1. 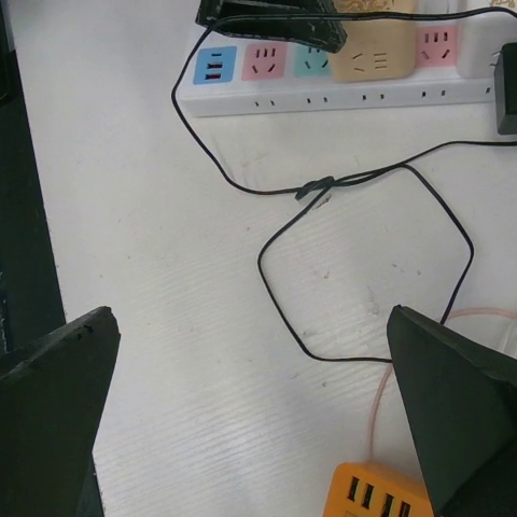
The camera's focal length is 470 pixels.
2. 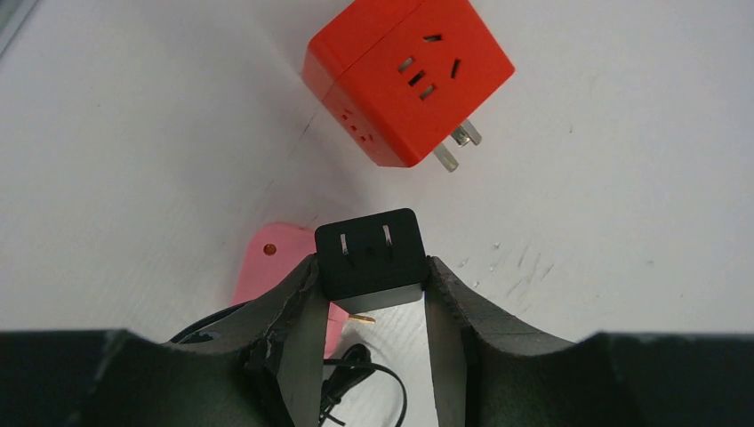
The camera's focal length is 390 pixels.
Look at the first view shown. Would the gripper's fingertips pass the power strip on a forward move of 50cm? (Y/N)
Y
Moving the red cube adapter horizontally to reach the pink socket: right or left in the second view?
left
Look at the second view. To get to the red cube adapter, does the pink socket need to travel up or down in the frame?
up
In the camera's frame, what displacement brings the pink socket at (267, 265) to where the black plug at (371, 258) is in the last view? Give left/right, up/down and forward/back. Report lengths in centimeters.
5.4 to the right, 1.1 up, 6.6 back
